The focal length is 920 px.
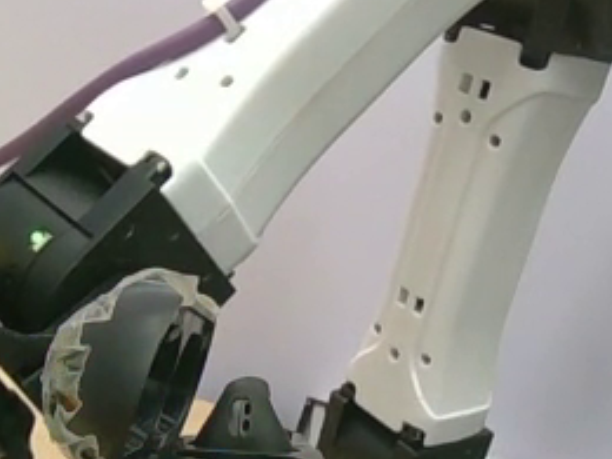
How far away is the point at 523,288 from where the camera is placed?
76.7 cm

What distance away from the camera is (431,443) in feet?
1.45

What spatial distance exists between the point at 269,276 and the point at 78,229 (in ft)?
1.67

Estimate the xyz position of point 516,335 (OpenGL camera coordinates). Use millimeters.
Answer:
(178, -91, -776)

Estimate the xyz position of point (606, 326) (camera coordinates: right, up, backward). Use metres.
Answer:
(0.251, -0.082, -0.768)

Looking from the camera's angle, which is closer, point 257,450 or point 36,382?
point 257,450

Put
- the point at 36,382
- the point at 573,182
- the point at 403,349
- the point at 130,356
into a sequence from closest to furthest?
the point at 130,356 → the point at 36,382 → the point at 403,349 → the point at 573,182

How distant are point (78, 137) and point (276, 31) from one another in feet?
0.24

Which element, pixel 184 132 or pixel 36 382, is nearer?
pixel 36 382

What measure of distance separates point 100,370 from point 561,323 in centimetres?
71.5

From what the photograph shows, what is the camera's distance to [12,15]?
0.75 m

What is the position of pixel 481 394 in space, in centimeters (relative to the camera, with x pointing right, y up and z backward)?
(8.8, -8.3, -45.8)

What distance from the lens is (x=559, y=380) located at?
781mm

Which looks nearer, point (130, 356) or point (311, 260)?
point (130, 356)

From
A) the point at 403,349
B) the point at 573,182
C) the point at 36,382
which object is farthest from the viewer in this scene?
the point at 573,182

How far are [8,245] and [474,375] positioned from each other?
25.4cm

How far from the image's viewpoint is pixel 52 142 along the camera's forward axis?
1.001ft

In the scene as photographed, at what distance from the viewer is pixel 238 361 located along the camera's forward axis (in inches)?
31.60

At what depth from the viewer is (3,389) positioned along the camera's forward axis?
268mm

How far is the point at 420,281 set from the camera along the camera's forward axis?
0.44 metres

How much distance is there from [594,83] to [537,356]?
1.362 feet

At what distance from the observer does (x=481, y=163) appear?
1.336 ft

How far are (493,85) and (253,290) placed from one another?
422 millimetres
